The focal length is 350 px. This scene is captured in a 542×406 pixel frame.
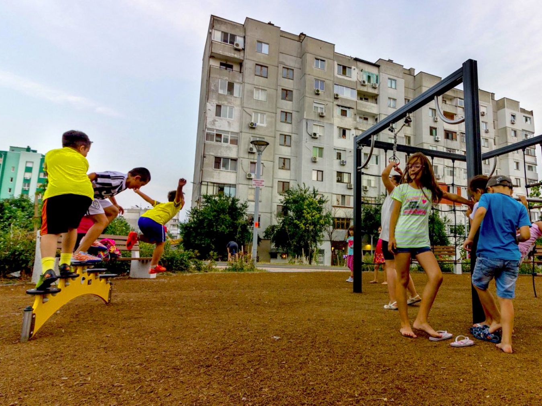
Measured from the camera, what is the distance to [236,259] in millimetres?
13684

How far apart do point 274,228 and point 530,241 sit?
25158mm

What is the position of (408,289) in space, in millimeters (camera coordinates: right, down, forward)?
(2368, 1493, 5785)

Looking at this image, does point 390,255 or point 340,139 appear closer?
point 390,255

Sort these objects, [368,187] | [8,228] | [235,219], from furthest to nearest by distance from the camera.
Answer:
[368,187] > [235,219] > [8,228]

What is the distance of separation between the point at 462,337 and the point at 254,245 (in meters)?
13.7

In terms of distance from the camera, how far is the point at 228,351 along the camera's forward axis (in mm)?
2664

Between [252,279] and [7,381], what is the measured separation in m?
6.42

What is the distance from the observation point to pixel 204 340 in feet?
9.79

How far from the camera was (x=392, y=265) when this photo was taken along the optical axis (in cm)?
465

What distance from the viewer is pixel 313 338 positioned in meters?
2.93

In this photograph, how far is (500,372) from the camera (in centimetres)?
212

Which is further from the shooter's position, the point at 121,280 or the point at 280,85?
the point at 280,85

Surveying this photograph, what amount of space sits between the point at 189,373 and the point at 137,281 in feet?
20.3

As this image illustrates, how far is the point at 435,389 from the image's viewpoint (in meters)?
1.90

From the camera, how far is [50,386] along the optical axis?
2.13 meters

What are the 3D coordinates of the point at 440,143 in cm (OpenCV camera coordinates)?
(1850, -651, 3623)

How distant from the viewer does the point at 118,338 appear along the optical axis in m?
3.07

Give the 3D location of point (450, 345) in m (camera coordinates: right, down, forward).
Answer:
(1.47, 1.16, 2.71)

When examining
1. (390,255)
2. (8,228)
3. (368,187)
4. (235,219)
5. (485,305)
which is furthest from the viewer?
(368,187)

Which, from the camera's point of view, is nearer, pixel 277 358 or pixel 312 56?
pixel 277 358

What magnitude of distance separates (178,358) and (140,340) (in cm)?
66

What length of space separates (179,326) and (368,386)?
2.11 metres
